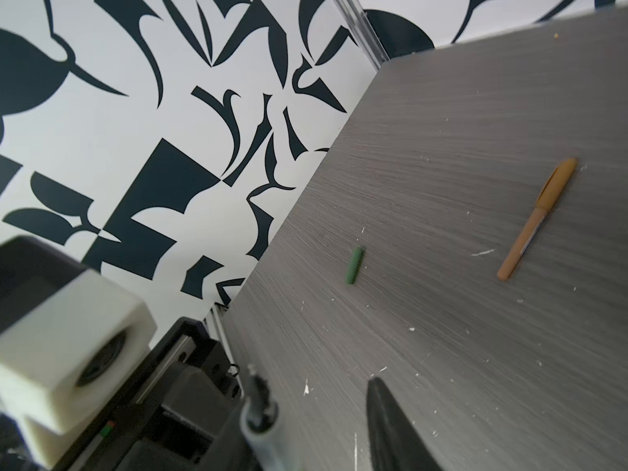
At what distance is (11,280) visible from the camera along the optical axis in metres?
0.074

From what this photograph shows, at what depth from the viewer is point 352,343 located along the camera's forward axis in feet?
1.217

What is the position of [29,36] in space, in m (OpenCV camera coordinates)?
(-0.432, -0.286, 0.420)

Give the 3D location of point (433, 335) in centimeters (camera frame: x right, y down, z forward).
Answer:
(13.7, 10.7, 30.3)

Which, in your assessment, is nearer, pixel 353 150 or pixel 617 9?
pixel 617 9

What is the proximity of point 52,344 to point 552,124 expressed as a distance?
0.455 meters

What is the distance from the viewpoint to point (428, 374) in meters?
0.288

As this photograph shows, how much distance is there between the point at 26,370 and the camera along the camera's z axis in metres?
0.066

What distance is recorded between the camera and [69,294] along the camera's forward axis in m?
0.079

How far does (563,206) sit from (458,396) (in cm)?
21.0

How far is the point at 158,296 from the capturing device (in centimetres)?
64.0

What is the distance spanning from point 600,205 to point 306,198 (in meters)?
0.476

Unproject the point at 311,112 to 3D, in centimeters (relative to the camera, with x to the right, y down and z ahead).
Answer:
(-0.6, -28.7, 67.4)

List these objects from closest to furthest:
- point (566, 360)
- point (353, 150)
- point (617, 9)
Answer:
point (566, 360) → point (617, 9) → point (353, 150)

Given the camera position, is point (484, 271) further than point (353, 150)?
No

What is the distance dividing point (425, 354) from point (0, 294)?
1.077ft

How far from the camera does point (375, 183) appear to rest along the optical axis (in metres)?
0.484

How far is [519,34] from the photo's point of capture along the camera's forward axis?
1.344 feet

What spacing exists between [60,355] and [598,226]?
37.7 centimetres

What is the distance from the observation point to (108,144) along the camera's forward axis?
1.662 feet

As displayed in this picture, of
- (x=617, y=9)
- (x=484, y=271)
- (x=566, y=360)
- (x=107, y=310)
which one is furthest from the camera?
(x=617, y=9)

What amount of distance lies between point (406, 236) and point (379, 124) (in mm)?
275

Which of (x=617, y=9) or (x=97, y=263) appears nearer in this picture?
(x=617, y=9)
